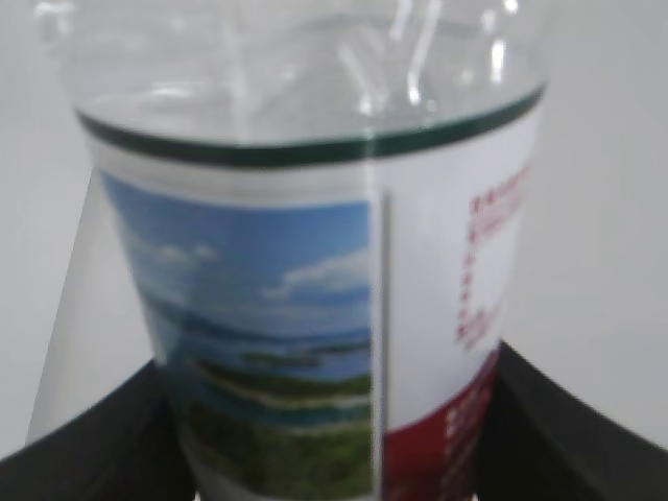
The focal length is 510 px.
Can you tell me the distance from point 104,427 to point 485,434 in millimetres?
66

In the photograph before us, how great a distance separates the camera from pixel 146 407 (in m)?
0.081

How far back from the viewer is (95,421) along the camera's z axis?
7.7 cm

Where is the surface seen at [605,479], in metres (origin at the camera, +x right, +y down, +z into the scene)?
(0.032, 0.030, 0.062)

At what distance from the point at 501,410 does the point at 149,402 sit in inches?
2.33

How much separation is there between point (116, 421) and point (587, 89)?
0.269 m

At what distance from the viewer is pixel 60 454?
0.068 meters

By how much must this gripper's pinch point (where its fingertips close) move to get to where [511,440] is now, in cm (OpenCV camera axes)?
(3.0, 0.9, -3.5)

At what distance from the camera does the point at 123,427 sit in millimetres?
75

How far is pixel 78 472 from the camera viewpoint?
64 mm

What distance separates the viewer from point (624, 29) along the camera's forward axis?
26.8cm

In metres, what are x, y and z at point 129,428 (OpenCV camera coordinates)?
(-0.030, 0.028, 0.075)

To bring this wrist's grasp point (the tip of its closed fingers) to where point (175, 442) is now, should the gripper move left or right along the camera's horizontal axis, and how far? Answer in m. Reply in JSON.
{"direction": "left", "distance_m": 0.027}

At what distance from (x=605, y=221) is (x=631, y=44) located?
3.78 inches

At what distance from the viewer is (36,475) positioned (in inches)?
2.46

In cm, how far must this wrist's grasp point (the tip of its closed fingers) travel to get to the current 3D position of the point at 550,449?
5.8

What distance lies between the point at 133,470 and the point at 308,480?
0.025 m

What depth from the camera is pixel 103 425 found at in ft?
0.248

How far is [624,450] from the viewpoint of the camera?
69 mm

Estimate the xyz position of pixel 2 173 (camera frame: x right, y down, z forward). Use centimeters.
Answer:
(-17.9, -3.1, 27.7)
